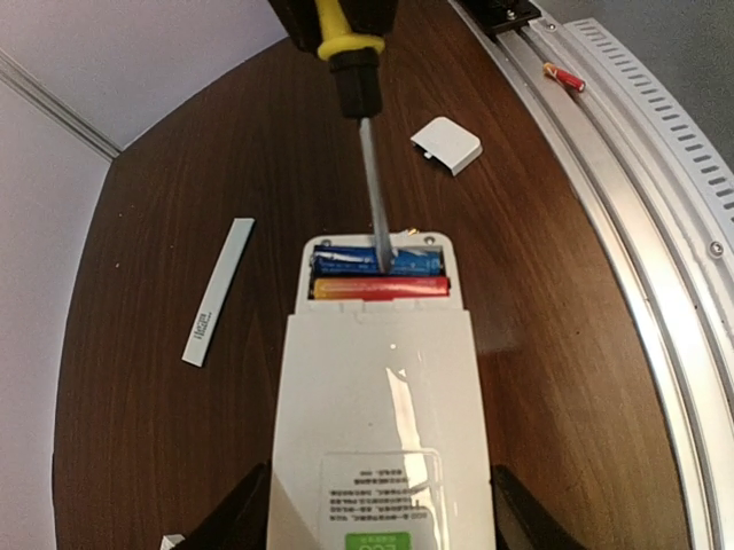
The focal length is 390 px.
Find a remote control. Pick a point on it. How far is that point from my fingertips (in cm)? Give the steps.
Where the fingertips would meet: pixel (382, 486), depth ≈ 9.3 cm
Remote control: pixel (373, 424), depth ≈ 9.2 cm
Forward = object depth - fingertip depth = 9.2 - 9.3 = -0.1 cm
Right of the fingertips ≈ -0.2 cm
Down from the fingertips ≈ -1.9 cm
Distance = √(forward² + right² + down²) = √((-0.1)² + (-0.2)² + (-1.9)²) = 1.9 cm
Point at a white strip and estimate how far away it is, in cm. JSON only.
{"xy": [218, 292], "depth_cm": 34.2}
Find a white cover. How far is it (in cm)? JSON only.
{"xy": [447, 143], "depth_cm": 29.3}
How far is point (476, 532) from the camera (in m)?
0.07
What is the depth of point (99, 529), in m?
0.30
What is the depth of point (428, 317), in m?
0.11
